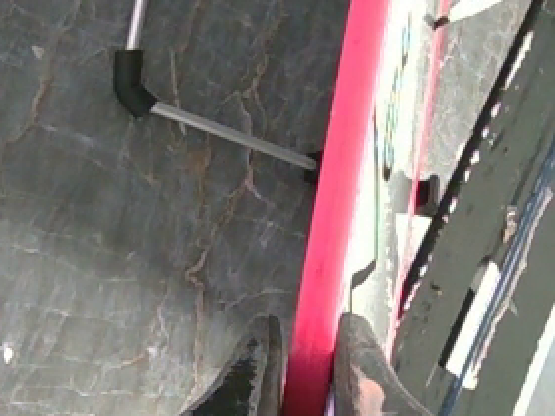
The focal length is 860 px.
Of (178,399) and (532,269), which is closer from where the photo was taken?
(178,399)

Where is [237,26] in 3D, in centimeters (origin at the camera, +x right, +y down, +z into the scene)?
(-1.6, -7.6, 36.7)

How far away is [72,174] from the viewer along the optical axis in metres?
0.32

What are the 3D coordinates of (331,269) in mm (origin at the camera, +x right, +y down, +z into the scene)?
(8, 9, 124)

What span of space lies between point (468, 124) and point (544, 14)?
103 millimetres

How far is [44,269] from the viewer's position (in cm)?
31.0

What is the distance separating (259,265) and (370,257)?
0.716 feet

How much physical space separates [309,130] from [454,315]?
14.1cm

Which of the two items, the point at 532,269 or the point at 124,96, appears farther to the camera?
the point at 532,269

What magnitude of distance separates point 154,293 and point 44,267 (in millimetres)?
47

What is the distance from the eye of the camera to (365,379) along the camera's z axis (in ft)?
0.36

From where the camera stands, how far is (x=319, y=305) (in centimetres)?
12.4

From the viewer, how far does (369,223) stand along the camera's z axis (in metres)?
0.14

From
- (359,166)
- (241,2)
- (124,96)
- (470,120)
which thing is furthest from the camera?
(470,120)

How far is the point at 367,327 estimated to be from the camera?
138mm

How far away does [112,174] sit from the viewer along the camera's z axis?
12.89 inches

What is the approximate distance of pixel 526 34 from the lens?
50.8cm

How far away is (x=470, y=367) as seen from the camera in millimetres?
467

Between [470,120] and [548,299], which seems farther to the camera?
[548,299]

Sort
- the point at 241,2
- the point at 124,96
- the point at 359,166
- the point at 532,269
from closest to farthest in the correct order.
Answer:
the point at 359,166, the point at 124,96, the point at 241,2, the point at 532,269

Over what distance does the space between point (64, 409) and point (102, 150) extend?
0.10 m

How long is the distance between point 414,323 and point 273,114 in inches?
5.45

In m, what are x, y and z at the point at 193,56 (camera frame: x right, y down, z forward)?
(-0.033, -0.061, 0.351)
